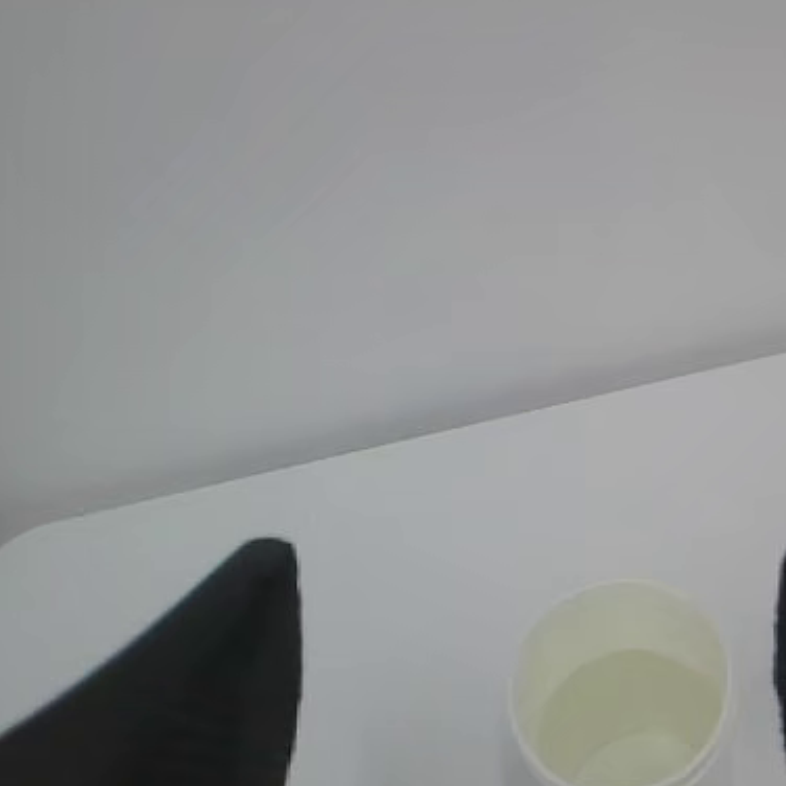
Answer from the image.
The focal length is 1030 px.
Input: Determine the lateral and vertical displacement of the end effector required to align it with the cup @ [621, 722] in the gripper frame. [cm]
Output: 3.1 cm to the right; 17.0 cm down
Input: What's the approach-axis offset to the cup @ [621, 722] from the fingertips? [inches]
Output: ~7.2 in
